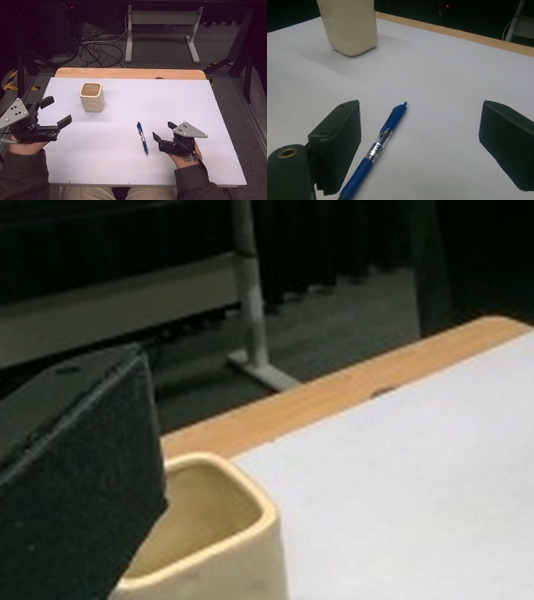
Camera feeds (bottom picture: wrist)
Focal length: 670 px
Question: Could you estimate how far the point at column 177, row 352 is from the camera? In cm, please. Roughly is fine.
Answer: 234 centimeters, roughly.

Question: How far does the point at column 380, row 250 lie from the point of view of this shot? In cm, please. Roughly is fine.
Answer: 280 centimeters from the camera.

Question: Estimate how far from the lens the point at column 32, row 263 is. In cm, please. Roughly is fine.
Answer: About 201 centimeters.

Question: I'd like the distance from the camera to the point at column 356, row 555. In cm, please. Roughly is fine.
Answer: Its depth is about 43 centimeters.

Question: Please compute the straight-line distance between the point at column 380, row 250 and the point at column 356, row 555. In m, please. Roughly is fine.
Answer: That's roughly 2.52 meters.

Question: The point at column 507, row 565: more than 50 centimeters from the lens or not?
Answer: No

